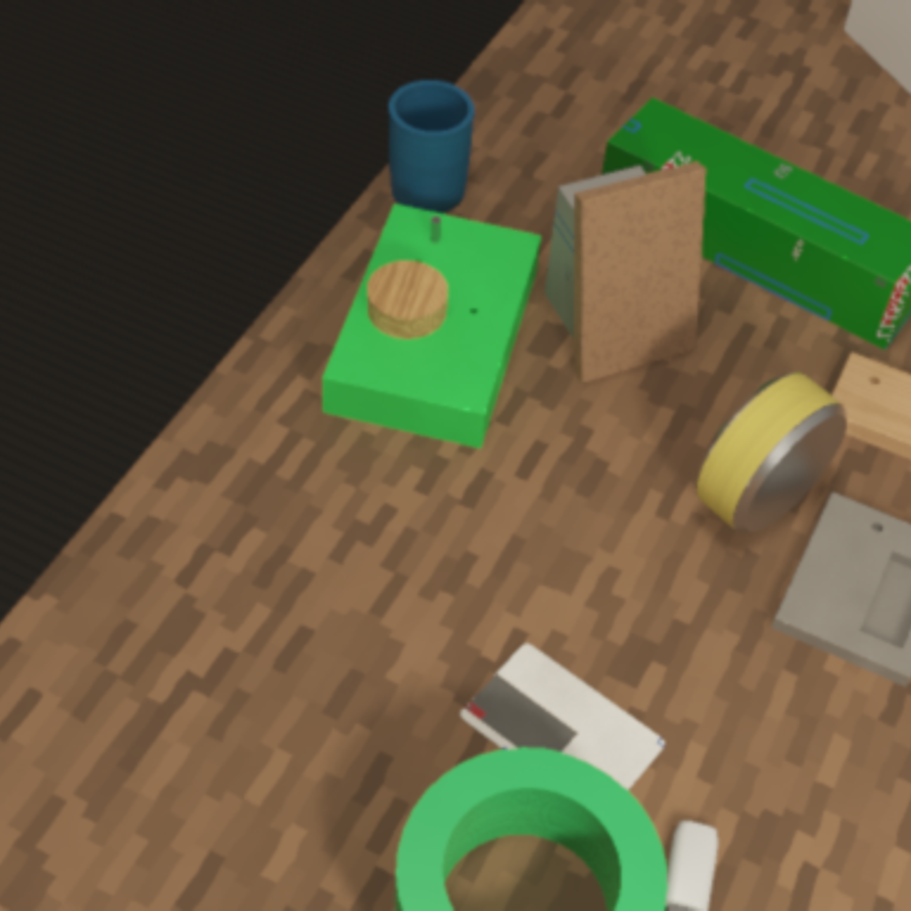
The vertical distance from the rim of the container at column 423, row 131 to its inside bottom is 62 mm.
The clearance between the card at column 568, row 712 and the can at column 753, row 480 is 114 mm.
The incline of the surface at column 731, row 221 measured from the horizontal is 90°.
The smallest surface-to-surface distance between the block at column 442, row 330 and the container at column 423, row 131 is 25 mm.
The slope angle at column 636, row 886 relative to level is 0°.
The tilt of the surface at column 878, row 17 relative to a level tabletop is 90°.
